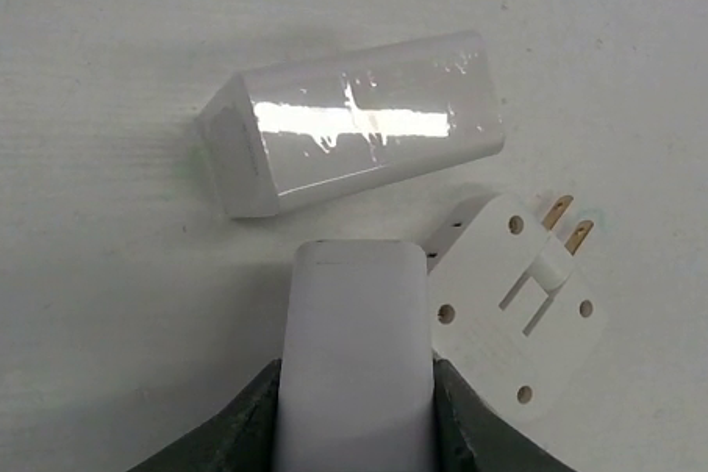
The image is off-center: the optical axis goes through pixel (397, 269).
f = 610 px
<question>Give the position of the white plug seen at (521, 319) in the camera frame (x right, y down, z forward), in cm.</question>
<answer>(3.8, 1.6, 19.0)</answer>
